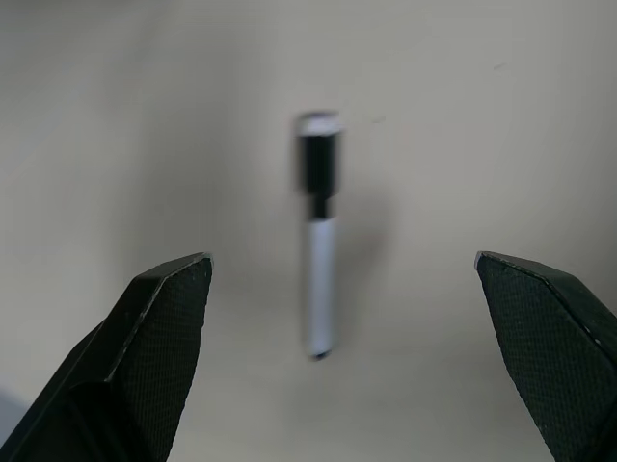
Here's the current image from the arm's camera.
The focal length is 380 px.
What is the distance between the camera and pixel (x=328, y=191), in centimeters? 14.0 cm
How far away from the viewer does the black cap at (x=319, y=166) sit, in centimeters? 13.5 cm
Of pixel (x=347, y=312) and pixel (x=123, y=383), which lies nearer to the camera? Pixel (x=123, y=383)
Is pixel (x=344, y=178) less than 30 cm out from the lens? Yes
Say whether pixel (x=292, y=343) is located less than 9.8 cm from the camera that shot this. No
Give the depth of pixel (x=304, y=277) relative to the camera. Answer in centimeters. 16.0 cm
